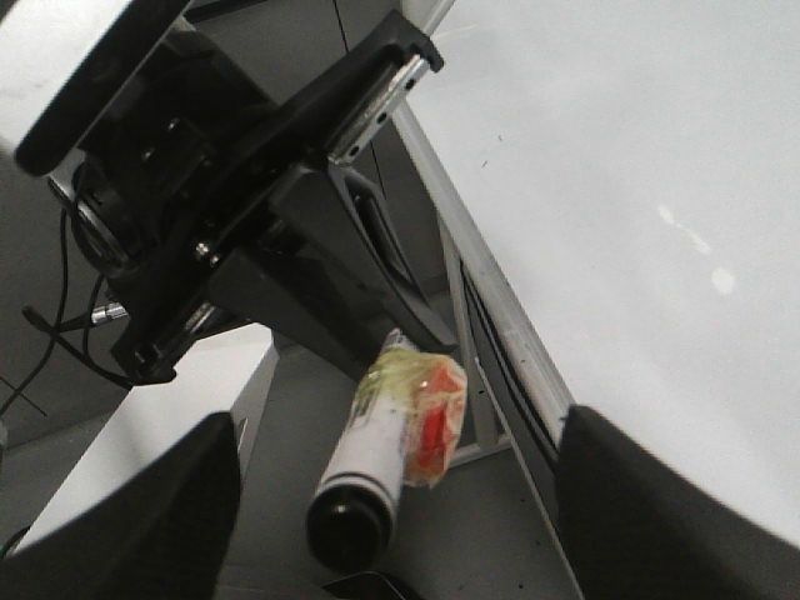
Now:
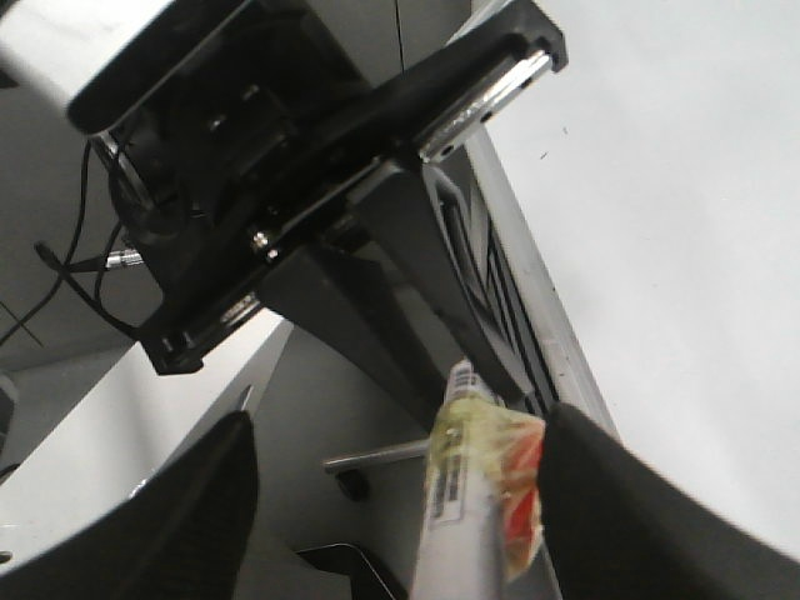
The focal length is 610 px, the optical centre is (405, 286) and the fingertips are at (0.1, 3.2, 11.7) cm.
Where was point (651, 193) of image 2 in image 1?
[578, 183]
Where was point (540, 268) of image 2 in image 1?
[493, 265]
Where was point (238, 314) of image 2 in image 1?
[197, 321]
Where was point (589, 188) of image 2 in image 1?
[526, 187]
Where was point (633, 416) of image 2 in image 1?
[588, 389]
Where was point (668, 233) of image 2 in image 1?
[596, 217]
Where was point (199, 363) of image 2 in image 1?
[172, 372]
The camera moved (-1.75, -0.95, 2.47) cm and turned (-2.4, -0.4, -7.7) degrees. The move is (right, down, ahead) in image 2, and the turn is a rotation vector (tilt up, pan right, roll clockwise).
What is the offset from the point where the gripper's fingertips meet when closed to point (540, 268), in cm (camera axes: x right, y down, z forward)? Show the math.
Same point in image 1: (493, 265)
Lens distortion: small
With the camera's turn undone = (493, 265) rotated by (2.4, 0.4, 7.7) degrees = (501, 252)
Shift in x = 501 - 540 = -39 px
Pixels from centre = 501 - 405 = 96 px
Depth = (focal length * move right - pixels from centre * move ahead) / shift = (610 * (-1.75) - 96 * 2.47) / (-39) = (-1067.5 - 237.12) / (-39) = -1304.62 / (-39) = 33.5 cm
Right of the camera = (x - centre x) * depth / focal length = (540 - 405) * 33.5 / 610 = 7.4 cm
Down from the camera = (y - centre y) * depth / focal length = (268 - 286) * 33.5 / 610 = -1.0 cm
From the fingertips = (right, down, depth) - fingertips = (7.4, -1.0, 33.5) - (0.1, 3.2, 11.7) = (7.3, -4.2, 21.8) cm
Is that point where the fingertips would close? no
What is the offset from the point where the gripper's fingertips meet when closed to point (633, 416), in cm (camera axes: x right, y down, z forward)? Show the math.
Same point in image 1: (588, 389)
Lens distortion: small
With the camera's turn undone = (588, 389) rotated by (2.4, 0.4, 7.7) degrees = (578, 387)
Shift in x = 578 - 633 = -55 px
Pixels from centre = 578 - 405 = 173 px
Depth = (focal length * move right - pixels from centre * move ahead) / shift = (610 * (-1.75) - 173 * 2.47) / (-55) = (-1067.5 - 427.31) / (-55) = -1494.81 / (-55) = 27.2 cm
Right of the camera = (x - centre x) * depth / focal length = (633 - 405) * 27.2 / 610 = 10.2 cm
Down from the camera = (y - centre y) * depth / focal length = (416 - 286) * 27.2 / 610 = 5.8 cm
From the fingertips = (right, down, depth) - fingertips = (10.2, 5.8, 27.2) - (0.1, 3.2, 11.7) = (10.1, 2.6, 15.5) cm
Is that point where the fingertips would close? no
